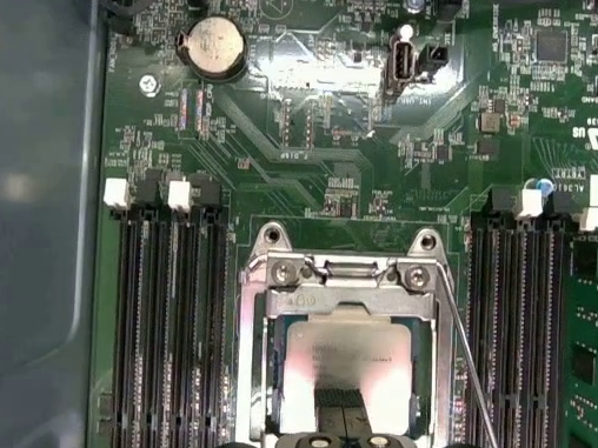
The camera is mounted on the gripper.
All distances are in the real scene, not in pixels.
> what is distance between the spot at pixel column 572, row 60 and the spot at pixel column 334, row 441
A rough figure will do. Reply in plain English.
Just about 156 millimeters.
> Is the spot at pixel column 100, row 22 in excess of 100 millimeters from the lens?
yes
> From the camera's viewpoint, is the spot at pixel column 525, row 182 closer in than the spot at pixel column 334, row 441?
no
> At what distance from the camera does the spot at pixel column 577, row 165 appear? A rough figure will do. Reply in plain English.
167 millimeters from the camera.
